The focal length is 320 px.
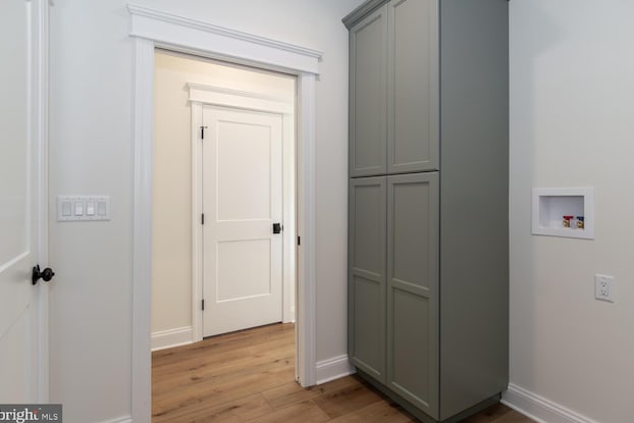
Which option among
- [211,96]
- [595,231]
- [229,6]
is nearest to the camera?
[595,231]

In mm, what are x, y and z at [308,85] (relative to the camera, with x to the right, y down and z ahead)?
(-59, -866, 2211)

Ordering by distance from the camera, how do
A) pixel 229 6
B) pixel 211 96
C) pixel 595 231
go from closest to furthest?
pixel 595 231, pixel 229 6, pixel 211 96

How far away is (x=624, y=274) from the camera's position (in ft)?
5.04

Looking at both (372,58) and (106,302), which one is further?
(372,58)

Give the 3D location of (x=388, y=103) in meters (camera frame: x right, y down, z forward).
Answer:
(0.45, -0.67, 2.01)

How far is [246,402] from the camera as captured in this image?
6.77 ft

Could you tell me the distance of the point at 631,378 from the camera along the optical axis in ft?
4.99

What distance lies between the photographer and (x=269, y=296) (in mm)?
3373

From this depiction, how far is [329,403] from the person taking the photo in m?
2.05

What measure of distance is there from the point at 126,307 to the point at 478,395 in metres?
1.99

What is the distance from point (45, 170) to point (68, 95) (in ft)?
1.29

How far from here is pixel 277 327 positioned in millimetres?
3308

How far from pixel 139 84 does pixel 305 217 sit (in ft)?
4.03

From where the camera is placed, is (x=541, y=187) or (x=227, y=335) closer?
(x=541, y=187)

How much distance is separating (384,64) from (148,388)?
2.31m

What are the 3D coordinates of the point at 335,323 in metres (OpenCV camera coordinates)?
(0.14, 0.82, 2.36)

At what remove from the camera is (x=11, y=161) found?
3.58 ft

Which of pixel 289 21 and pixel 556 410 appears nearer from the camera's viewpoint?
pixel 556 410

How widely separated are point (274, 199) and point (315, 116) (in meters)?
1.34

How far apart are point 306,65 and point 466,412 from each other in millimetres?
2332

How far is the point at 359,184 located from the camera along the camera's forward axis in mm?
2273

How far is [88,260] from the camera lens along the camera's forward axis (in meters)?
1.62
